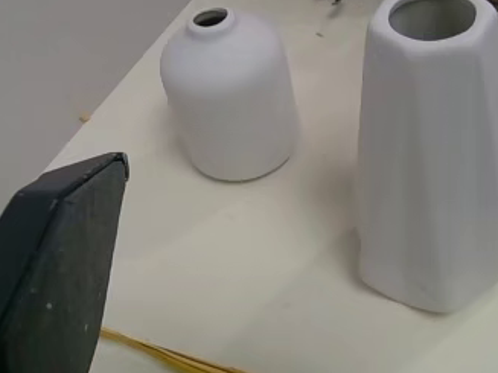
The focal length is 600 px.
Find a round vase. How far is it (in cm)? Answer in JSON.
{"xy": [226, 79], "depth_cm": 27.6}
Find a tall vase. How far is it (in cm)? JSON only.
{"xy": [436, 171], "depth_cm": 21.0}
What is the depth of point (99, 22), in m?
0.463
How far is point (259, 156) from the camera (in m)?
0.308
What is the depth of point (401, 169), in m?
0.215
